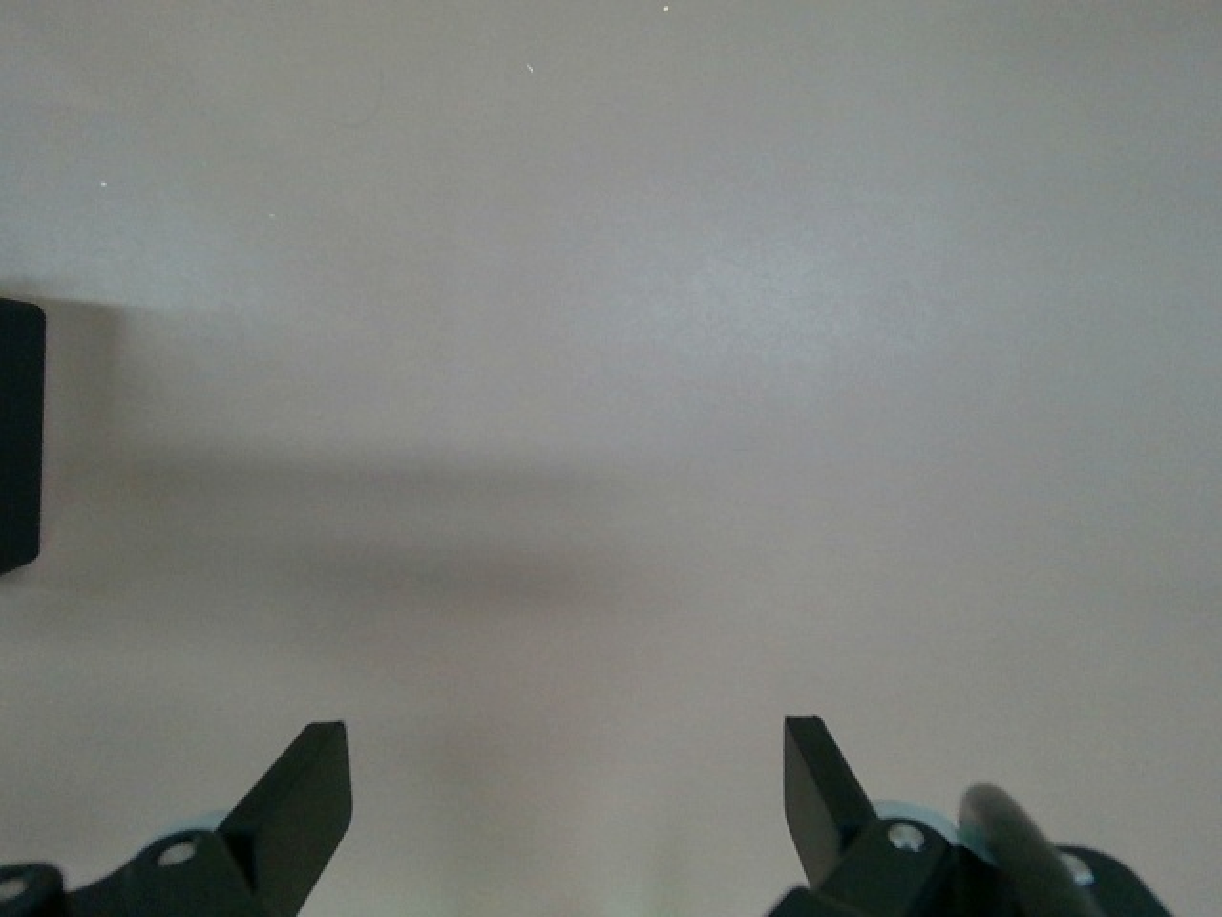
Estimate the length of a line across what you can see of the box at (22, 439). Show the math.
Actual size ≈ 22.0 cm
Edge pixels: (22, 302), (22, 566)
Apparent size = 566 - 302 = 264 px
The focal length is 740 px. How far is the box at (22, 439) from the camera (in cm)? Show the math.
Depth = focal length · actual size / apparent size = 740 · 22.0 / 264 = 61.7 cm
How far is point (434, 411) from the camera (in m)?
0.619
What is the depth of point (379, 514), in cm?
63.0
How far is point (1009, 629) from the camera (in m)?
0.634
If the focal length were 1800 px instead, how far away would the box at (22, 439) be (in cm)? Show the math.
Depth = focal length · actual size / apparent size = 1800 · 22.0 / 264 = 150.0 cm
